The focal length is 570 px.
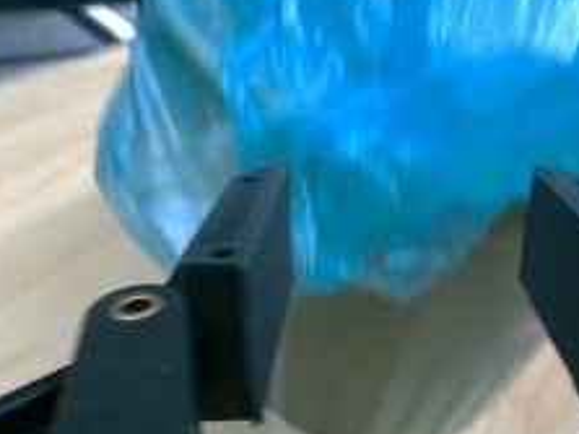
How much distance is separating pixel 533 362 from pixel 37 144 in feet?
1.22

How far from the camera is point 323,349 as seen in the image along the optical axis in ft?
0.76

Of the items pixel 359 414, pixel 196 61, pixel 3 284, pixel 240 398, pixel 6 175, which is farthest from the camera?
pixel 6 175

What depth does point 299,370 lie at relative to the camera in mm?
249

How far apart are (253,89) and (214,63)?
0.060ft

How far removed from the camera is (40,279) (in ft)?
1.14

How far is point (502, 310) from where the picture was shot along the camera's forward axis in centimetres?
18.9

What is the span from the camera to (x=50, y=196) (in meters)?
0.40

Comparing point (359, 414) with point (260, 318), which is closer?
point (260, 318)

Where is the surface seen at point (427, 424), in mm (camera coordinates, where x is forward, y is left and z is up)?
(255, -63, -95)

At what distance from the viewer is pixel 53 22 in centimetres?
176.0

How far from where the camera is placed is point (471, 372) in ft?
0.73

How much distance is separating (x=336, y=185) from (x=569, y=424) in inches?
9.32

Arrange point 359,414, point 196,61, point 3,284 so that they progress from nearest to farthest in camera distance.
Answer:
point 196,61 < point 359,414 < point 3,284

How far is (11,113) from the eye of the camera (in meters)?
0.46

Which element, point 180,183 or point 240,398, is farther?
point 180,183

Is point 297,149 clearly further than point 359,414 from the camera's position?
No

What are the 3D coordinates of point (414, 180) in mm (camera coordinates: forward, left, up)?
(137, -31, 9)

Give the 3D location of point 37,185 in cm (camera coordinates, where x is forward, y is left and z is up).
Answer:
(40.4, 16.9, 2.2)

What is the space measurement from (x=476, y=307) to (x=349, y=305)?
0.148 feet

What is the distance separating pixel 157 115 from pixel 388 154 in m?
0.08

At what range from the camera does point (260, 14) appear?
179 millimetres

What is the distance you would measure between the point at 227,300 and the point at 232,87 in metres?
0.09
